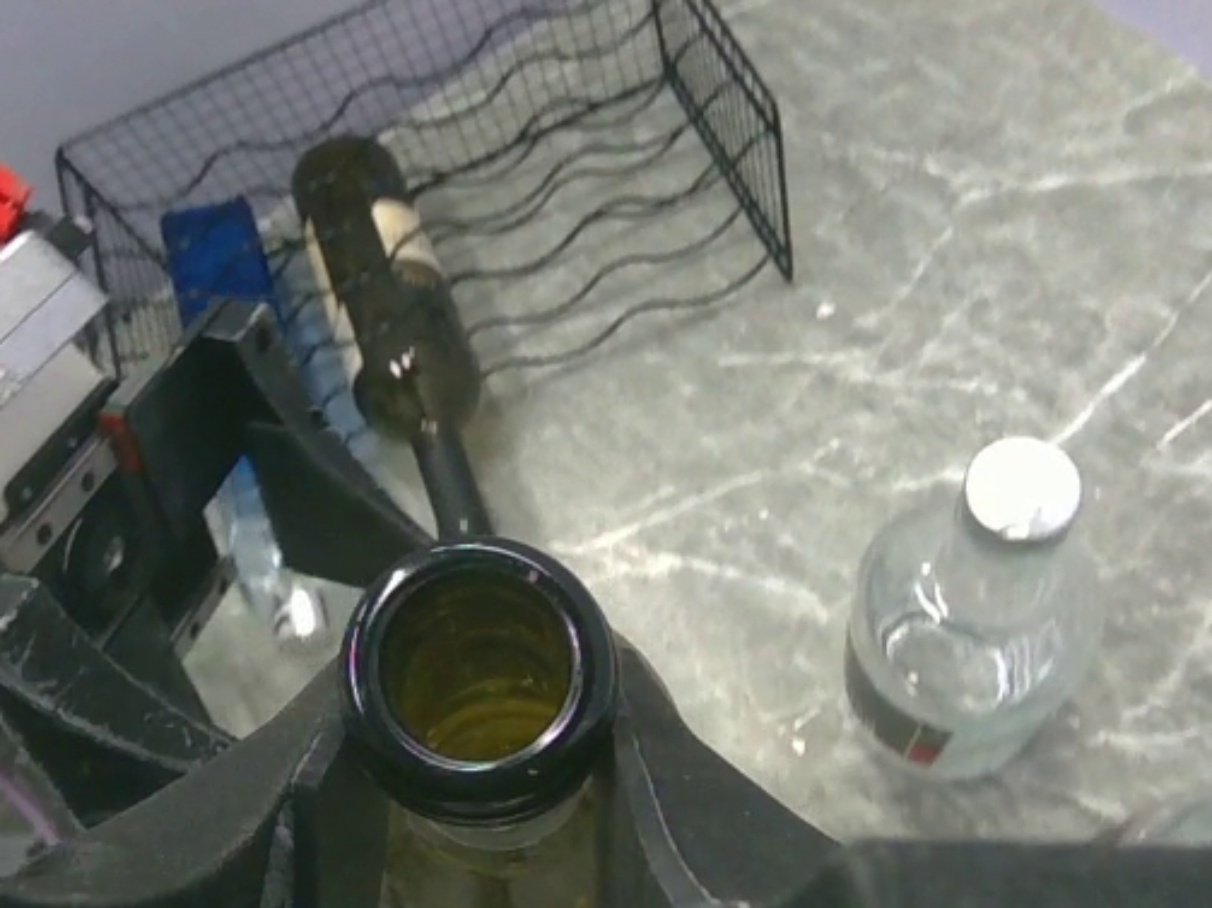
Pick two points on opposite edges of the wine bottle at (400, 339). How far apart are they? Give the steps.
True span ≈ 6.8 cm
Edges: (348, 359), (458, 317)
Span in pixels = √((458 − 348)² + (359 − 317)²) = 118 px
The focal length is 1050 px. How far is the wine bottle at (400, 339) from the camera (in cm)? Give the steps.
Distance from the camera = focal length × true span / span in pixels = 1050 × 6.8 / 118 = 60.5 cm
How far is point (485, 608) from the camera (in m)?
0.112
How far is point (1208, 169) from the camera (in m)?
0.598
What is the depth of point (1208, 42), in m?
0.614
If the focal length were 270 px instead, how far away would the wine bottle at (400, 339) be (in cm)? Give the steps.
Distance from the camera = focal length × true span / span in pixels = 270 × 6.8 / 118 = 15.6 cm
